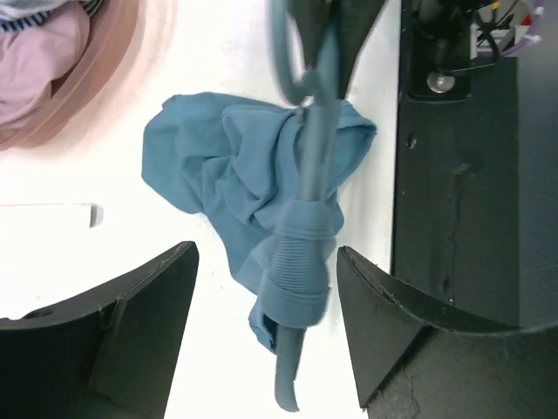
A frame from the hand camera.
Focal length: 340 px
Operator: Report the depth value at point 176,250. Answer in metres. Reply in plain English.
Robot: Looks like 0.131 meters.
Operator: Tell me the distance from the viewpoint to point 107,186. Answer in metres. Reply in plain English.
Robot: Approximately 0.453 meters.
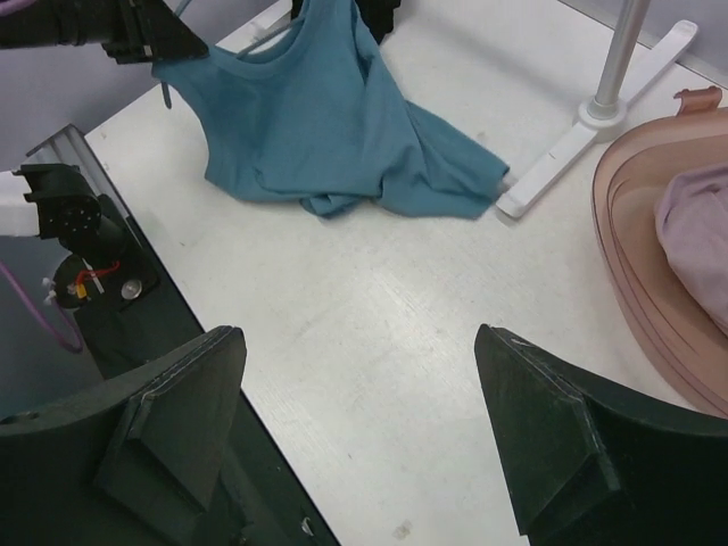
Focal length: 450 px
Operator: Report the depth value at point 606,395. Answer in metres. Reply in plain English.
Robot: Looks like 0.084 meters.
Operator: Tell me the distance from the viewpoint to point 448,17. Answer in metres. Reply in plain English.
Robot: Approximately 0.701 meters.
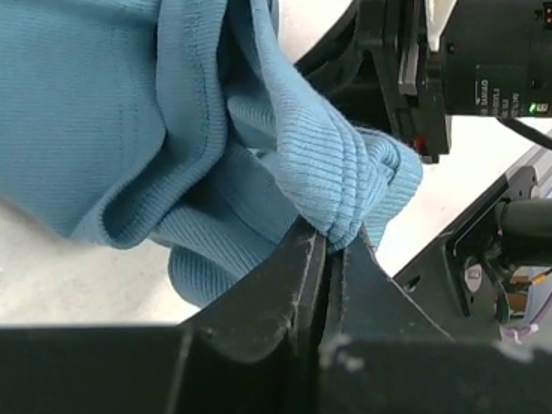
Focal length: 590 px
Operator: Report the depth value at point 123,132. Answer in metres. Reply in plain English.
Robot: Looks like 0.248 meters.
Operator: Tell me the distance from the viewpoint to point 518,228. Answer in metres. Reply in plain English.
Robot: Approximately 0.502 meters.
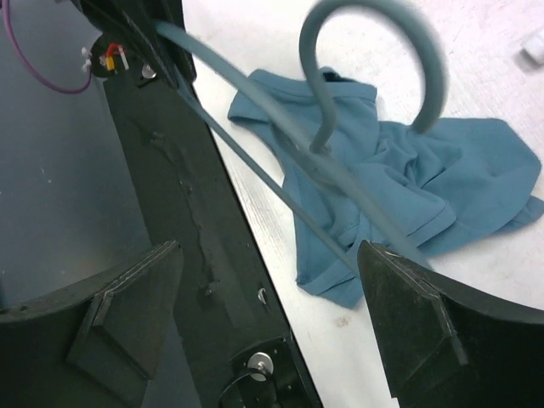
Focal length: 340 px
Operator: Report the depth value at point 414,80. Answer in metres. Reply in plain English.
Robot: Looks like 0.409 meters.
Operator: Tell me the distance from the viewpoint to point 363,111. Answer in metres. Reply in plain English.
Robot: Approximately 0.373 meters.
